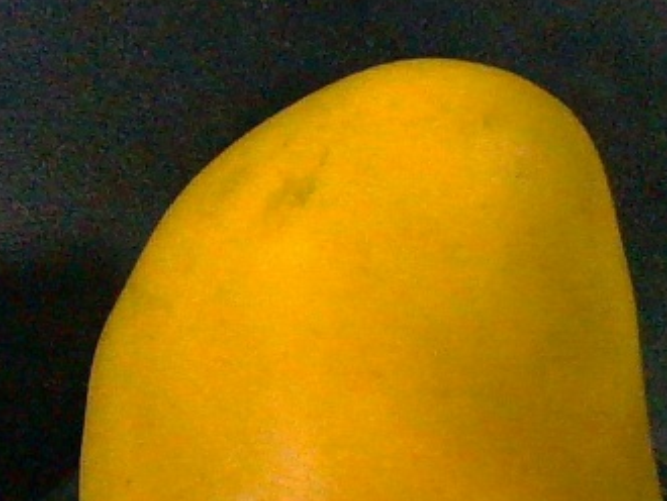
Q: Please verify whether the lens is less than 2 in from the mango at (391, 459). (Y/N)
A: N
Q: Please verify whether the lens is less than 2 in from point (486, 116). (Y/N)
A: N
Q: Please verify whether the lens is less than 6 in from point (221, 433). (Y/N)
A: Y
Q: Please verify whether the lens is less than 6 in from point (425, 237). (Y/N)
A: Y
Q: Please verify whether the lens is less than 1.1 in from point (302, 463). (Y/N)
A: N
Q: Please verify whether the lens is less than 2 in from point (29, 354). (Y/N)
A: N
